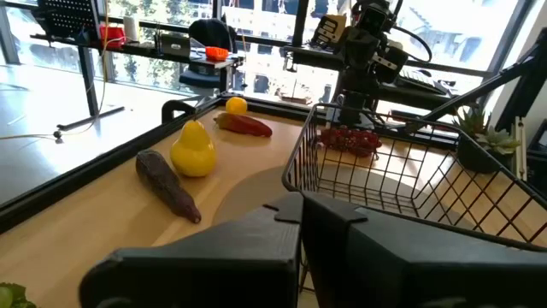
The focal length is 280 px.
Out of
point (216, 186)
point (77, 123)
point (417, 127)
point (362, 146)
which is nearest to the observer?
point (216, 186)

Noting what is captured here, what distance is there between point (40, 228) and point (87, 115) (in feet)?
10.564

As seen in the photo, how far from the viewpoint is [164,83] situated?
3.388 m

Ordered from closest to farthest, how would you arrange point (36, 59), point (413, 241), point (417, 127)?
1. point (413, 241)
2. point (417, 127)
3. point (36, 59)

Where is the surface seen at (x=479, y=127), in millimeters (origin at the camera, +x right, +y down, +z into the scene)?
(443, -65, 595)

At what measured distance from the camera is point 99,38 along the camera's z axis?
2248 mm

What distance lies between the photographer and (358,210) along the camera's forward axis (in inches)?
2.93

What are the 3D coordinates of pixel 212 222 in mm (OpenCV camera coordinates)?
(-79, 82, 344)

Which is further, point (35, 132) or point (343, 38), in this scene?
point (35, 132)

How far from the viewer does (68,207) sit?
33.1 cm

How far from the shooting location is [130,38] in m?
2.406

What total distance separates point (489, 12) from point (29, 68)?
16.453 ft

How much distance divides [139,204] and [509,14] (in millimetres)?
3653

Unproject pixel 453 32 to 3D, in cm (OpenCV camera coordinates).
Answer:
(182.0, -126.9, 280.5)

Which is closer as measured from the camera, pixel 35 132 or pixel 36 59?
pixel 35 132

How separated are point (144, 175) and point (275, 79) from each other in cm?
292.5

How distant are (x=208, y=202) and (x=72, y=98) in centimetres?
378.0

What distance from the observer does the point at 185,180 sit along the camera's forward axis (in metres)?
0.424

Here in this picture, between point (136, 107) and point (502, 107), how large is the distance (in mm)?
3430

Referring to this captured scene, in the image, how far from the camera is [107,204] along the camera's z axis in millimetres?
348

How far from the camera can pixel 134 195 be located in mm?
372

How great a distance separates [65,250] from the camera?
0.275m

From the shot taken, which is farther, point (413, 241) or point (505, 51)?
point (505, 51)
